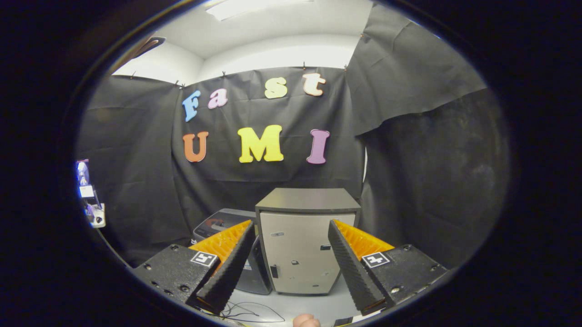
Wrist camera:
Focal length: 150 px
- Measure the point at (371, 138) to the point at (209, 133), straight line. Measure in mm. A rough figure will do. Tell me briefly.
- Straight line: 1220 mm.
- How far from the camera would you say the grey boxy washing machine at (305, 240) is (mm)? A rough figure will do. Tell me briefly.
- 457 mm from the camera.
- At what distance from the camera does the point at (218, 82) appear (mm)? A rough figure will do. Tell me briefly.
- Roughly 980 mm.
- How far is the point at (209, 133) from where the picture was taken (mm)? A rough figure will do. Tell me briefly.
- Depth: 1066 mm.
